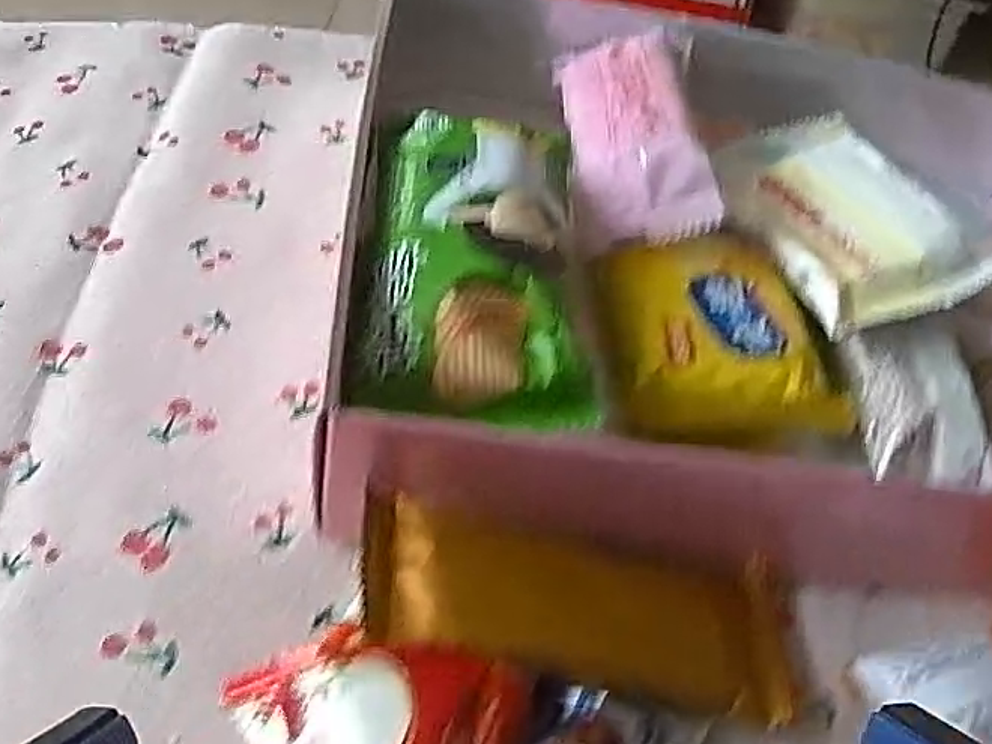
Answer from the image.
> Which side of the green biscuit pack at pixel x=462, y=311 is the midpoint between the pink wafer pack at pixel x=645, y=182 and the green biscuit pack at pixel x=462, y=311, right or left?
A) left
B) right
B) right
> Working leftmost-first in the camera view, which should be grasped before the other, the pink wafer pack at pixel x=645, y=182 or the green biscuit pack at pixel x=462, y=311?
A) the green biscuit pack
B) the pink wafer pack
A) the green biscuit pack
